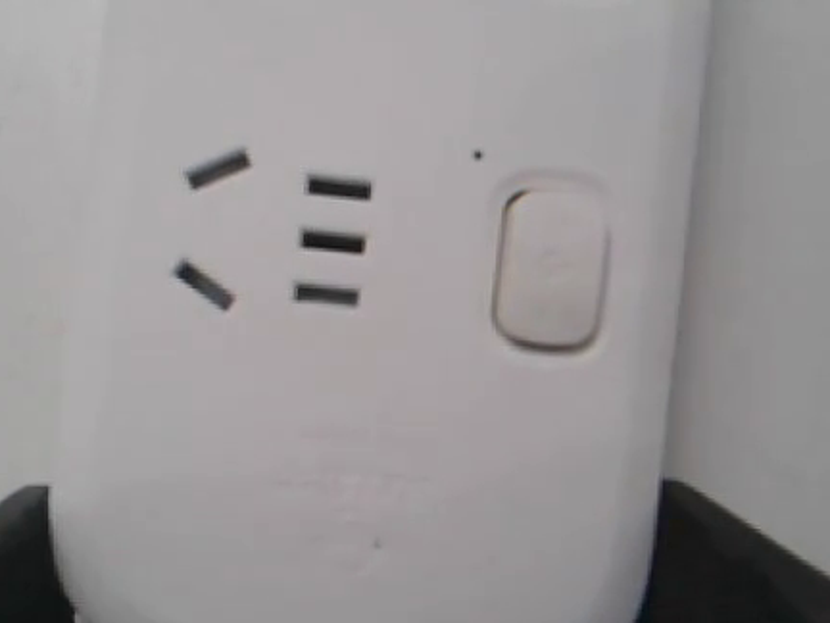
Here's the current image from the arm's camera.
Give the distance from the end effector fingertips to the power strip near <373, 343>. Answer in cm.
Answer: I'd put it at 3.4cm.
